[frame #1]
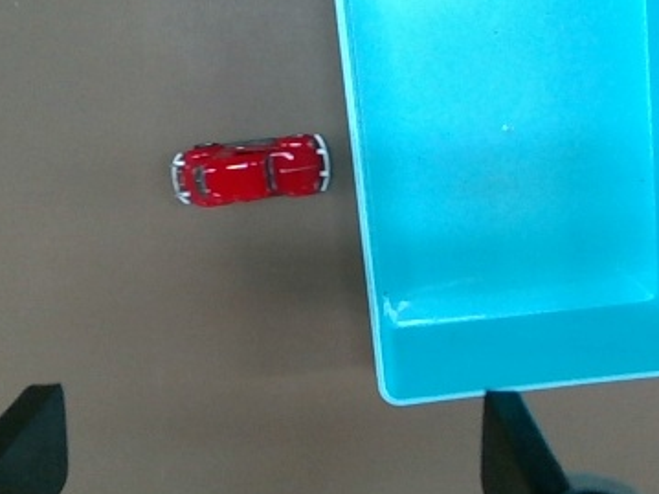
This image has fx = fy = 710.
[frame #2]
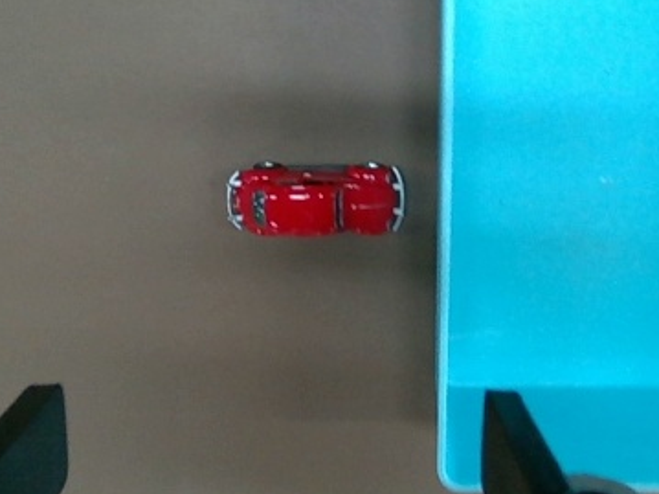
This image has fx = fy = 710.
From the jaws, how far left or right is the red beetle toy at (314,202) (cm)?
Right by 0.6 centimetres
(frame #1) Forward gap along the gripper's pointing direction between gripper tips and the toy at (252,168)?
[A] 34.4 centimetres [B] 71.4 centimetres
[A] 34.4 centimetres
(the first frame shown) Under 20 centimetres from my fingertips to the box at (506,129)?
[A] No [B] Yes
[A] No
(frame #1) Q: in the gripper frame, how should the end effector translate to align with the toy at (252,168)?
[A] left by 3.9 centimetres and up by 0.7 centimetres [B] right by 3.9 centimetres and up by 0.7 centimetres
[A] left by 3.9 centimetres and up by 0.7 centimetres
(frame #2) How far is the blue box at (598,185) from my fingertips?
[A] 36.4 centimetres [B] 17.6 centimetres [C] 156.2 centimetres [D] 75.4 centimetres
[A] 36.4 centimetres
